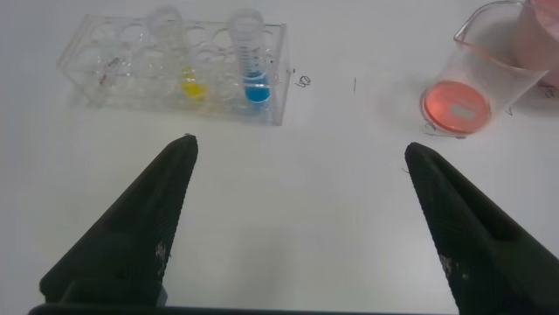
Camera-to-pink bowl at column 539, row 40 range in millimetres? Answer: approx. 282 millimetres
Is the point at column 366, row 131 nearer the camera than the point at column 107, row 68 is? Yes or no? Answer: yes
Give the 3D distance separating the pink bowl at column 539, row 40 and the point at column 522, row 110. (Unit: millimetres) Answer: approx. 75 millimetres
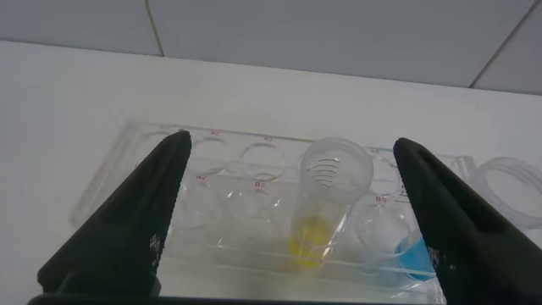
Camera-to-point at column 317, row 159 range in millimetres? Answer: approx. 128 millimetres
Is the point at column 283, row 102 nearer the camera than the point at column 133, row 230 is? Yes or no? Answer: no
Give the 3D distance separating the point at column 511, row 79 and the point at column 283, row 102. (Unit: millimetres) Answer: approx. 280 millimetres
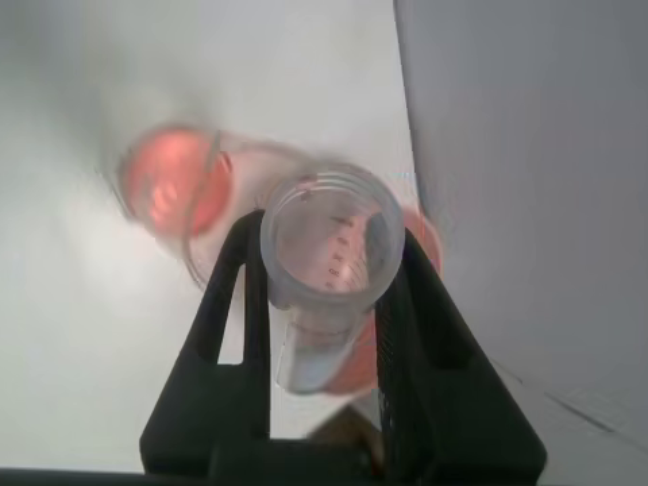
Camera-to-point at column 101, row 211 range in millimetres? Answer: approx. 253 millimetres
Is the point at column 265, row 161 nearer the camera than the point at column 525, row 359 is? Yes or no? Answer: yes
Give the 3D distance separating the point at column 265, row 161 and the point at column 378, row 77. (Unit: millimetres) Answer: approx. 122 millimetres
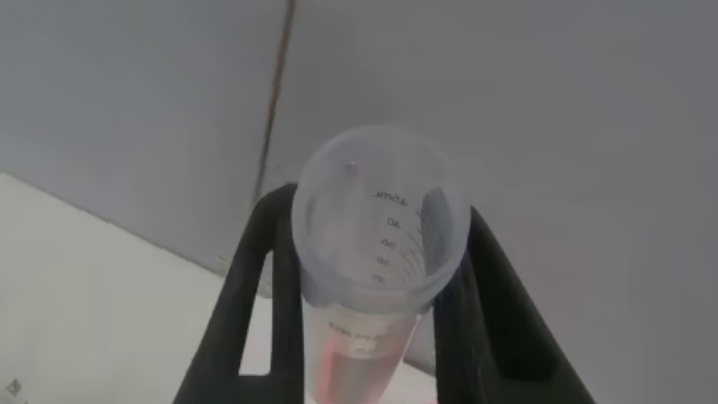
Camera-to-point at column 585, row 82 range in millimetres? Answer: approx. 268 millimetres
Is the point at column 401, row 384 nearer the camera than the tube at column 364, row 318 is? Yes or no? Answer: no
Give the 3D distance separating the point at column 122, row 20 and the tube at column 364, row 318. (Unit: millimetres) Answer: approx. 302 millimetres
